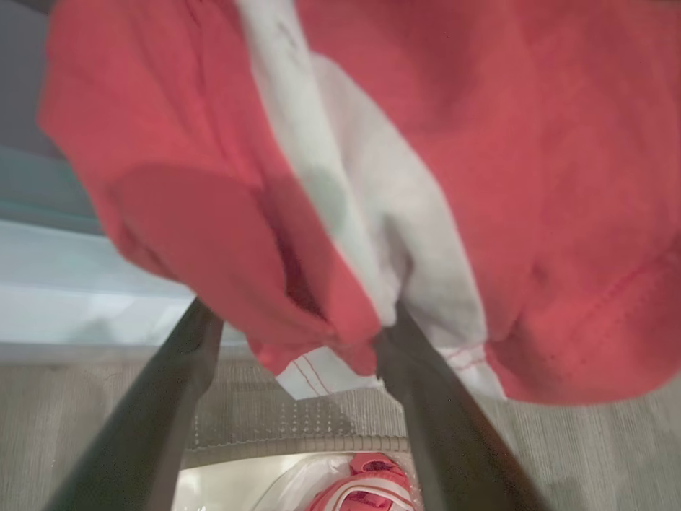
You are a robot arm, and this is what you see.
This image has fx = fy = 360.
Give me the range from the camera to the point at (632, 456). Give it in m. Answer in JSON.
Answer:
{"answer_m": 0.497}
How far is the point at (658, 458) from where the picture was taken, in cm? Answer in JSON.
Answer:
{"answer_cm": 50.8}
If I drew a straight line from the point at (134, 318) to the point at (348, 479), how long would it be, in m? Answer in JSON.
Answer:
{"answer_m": 0.256}
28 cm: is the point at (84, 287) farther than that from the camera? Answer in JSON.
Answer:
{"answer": false}
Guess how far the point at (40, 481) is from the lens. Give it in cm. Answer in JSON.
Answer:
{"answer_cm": 31.7}
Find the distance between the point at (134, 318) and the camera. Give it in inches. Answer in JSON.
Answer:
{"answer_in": 6.6}
